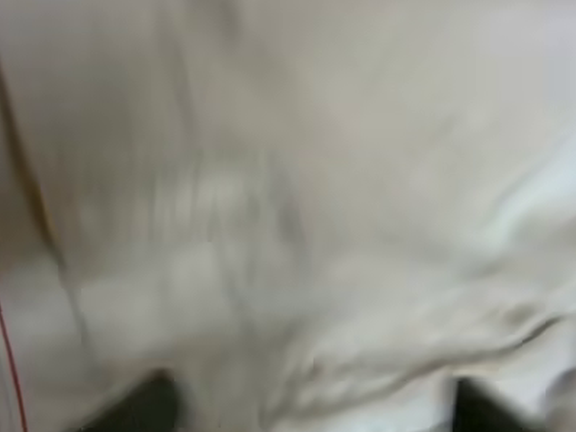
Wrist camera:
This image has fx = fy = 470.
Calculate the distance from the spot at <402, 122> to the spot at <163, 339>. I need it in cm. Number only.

11.2

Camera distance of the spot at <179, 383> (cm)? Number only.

15.2

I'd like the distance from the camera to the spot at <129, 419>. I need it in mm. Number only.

72

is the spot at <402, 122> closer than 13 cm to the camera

No

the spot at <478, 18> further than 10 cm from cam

Yes

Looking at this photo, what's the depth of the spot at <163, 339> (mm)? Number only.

150

